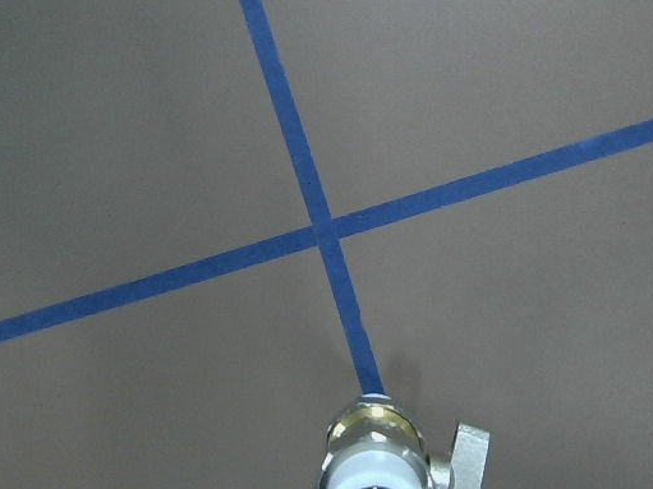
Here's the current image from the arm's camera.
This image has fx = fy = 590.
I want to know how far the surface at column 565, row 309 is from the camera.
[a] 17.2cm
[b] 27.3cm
b
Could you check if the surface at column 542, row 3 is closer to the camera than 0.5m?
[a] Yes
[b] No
a
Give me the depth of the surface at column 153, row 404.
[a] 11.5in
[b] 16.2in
a
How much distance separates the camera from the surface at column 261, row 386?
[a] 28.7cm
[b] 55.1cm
a
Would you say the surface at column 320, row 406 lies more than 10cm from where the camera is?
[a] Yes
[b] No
a
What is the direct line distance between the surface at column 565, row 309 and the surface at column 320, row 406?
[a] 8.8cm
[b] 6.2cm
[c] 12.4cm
c
